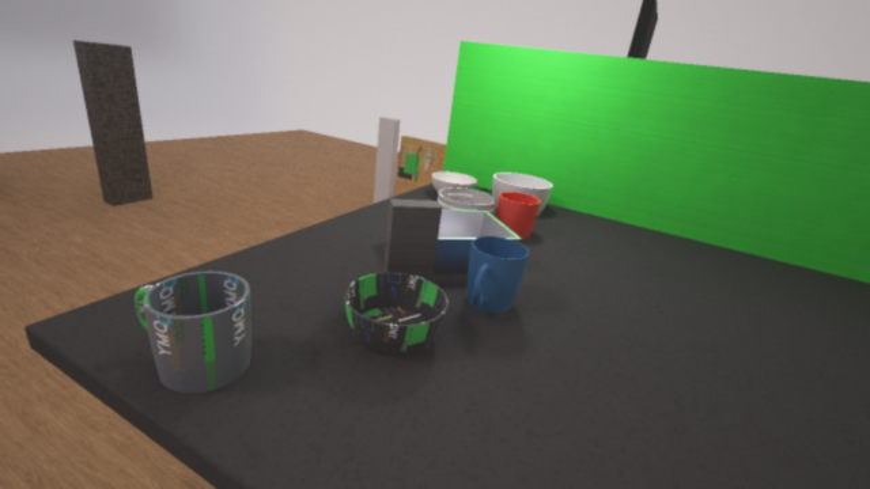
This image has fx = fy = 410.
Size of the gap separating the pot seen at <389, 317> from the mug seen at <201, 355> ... 9.5 cm
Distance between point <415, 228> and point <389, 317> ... 11.9 cm
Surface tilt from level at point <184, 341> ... 89°
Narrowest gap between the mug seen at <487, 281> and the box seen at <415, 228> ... 4.7 cm
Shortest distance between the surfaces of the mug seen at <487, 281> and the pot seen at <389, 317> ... 4.0 cm
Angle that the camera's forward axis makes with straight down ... 67°
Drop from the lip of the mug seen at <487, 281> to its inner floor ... 8.1 cm
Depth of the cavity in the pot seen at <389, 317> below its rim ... 4.4 cm
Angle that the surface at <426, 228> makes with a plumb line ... 0°
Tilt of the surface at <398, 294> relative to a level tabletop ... 75°
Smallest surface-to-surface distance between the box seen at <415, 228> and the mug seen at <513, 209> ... 27.8 cm
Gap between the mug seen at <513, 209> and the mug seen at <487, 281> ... 23.1 cm
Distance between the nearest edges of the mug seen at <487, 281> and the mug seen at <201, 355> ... 25.3 cm
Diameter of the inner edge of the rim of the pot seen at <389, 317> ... 11.3 cm
